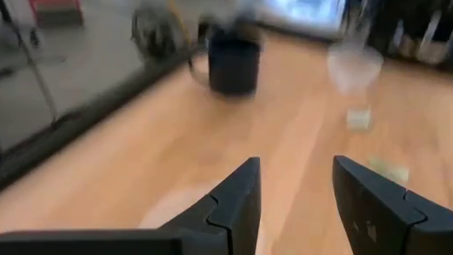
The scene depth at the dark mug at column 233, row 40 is 51 cm.
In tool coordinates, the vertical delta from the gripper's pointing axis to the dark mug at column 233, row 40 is 1 cm up.
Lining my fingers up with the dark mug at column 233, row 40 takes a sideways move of 8 cm to the left.
